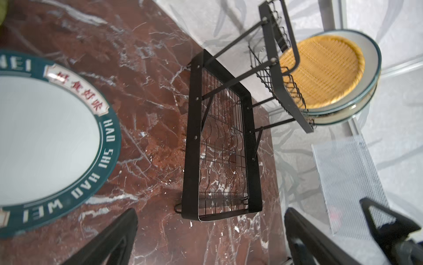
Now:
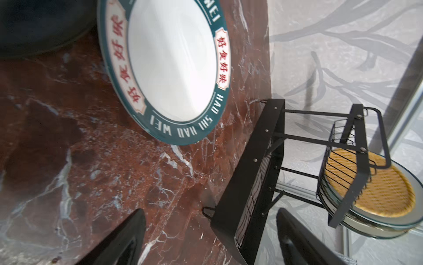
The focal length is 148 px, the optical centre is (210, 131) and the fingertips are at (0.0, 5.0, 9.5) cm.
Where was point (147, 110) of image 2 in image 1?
[14, 213]
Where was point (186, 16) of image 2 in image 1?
out of view
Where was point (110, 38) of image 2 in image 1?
out of view
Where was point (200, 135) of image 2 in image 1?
[105, 174]
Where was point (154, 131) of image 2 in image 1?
[35, 223]
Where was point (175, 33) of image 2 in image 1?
out of view
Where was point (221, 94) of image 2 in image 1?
[108, 118]
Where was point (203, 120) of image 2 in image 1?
[103, 158]
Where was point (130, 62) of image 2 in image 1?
out of view
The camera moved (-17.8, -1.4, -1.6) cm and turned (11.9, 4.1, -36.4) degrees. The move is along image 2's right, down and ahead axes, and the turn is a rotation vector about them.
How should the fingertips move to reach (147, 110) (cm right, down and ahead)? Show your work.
In image 1: (14, 213)
Lens distortion: small
Without the rotation = (14, 213) rotated by (-11.9, -4.1, 36.4) degrees = (-53, 99)
Parallax in x = -53 - 147 = -200 px
Pixels from centre = -53 - 210 = -263 px
Depth = (focal length × move right - pixels from centre × move ahead) / parallax = (148 × (-17.8) - (-263) × (-1.6)) / (-200) = (-2634.4 - 420.8) / (-200) = -3055.2 / (-200) = 15.3 cm
Right of the camera ≈ -6.4 cm
Down from the camera ≈ -2.0 cm
Offset = (right, down, depth) - fingertips = (-6.4, -2.0, 15.3) - (0.0, 5.0, 9.5) = (-6.4, -7.0, 5.8) cm
Between the fingers? no
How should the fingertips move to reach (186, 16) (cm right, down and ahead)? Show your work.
In image 1: out of view, so can't triangulate
Estimated depth ≈ 19.0 cm
Right of the camera ≈ -3.1 cm
Down from the camera ≈ -13.8 cm
Offset = (right, down, depth) - fingertips = (-3.1, -13.8, 19.0) - (0.0, 5.0, 9.5) = (-3.1, -18.8, 9.5) cm
Between the fingers? no
